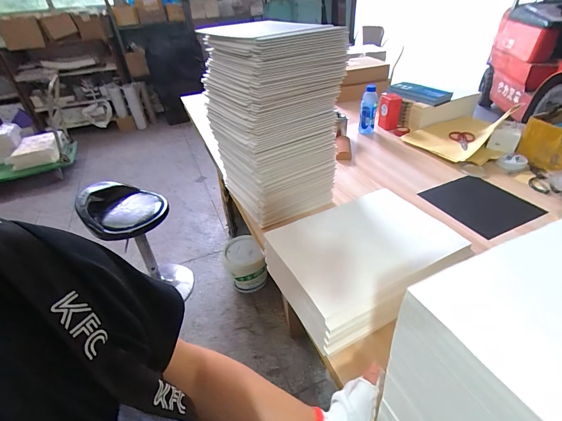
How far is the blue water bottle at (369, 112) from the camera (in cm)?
134.8
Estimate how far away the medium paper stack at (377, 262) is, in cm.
69.6
